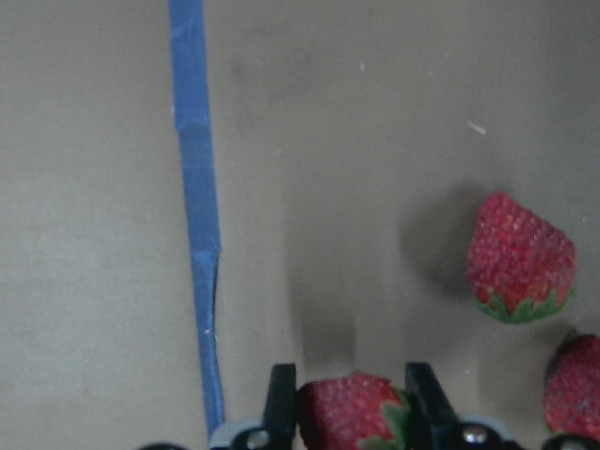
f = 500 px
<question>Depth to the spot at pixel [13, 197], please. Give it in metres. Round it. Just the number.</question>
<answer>0.16</answer>
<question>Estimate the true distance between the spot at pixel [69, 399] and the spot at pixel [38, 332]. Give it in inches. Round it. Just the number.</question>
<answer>1</answer>
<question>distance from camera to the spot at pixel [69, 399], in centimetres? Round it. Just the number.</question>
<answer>17</answer>
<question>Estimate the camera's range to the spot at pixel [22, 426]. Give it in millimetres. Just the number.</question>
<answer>170</answer>
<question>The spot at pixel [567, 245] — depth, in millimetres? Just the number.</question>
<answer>141</answer>
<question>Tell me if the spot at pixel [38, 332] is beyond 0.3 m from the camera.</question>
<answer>no</answer>
